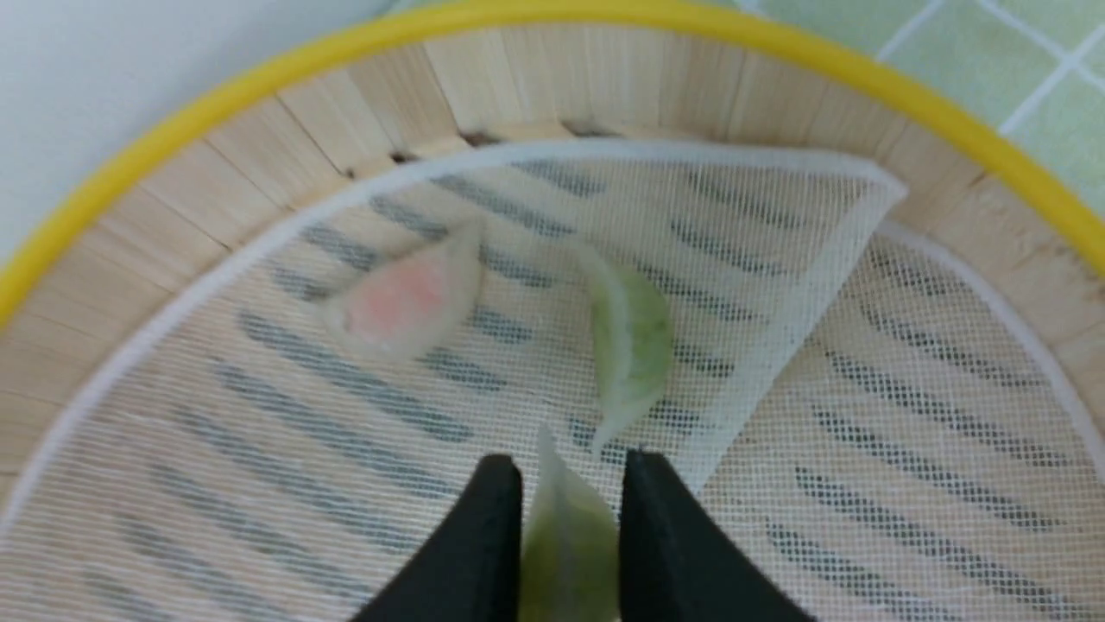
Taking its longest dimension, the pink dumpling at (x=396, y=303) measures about 0.039 meters.
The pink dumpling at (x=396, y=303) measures 0.025 meters across.
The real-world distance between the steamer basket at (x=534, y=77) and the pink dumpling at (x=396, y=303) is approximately 0.066 meters.
